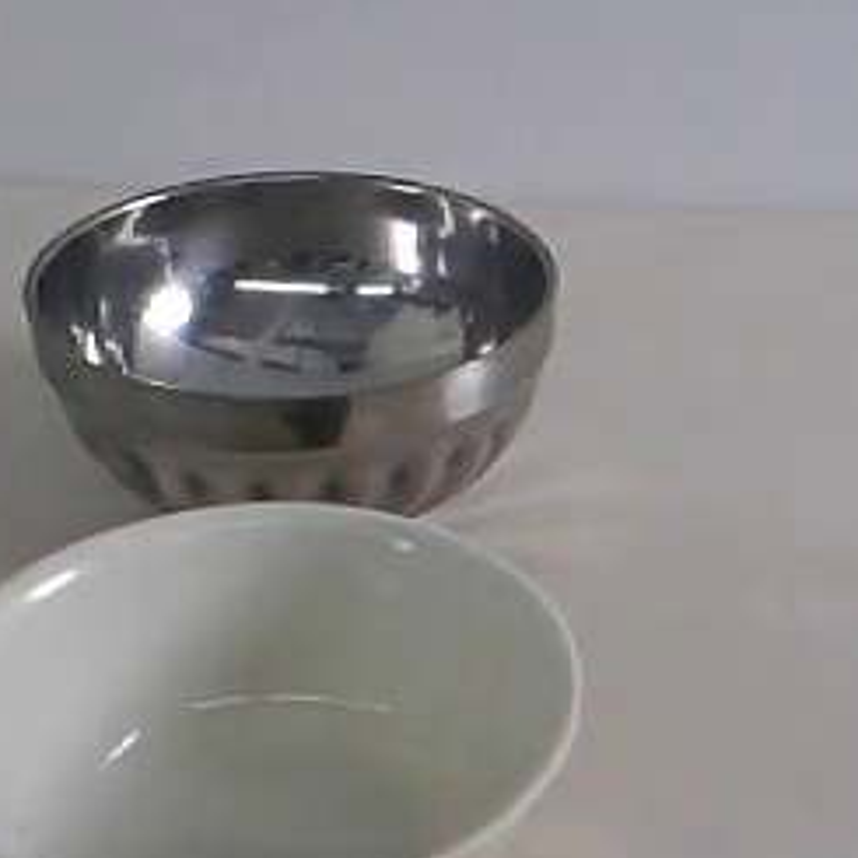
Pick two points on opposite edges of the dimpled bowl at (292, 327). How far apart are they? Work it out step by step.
Actual span ~ 12.9 cm
Edge pixels: (32, 335), (550, 349)
Span in pixels = sqrt((550 - 32)**2 + (349 - 335)**2) = 518 px
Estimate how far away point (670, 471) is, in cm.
51.1
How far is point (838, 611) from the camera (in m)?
0.455
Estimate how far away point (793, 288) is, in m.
0.611
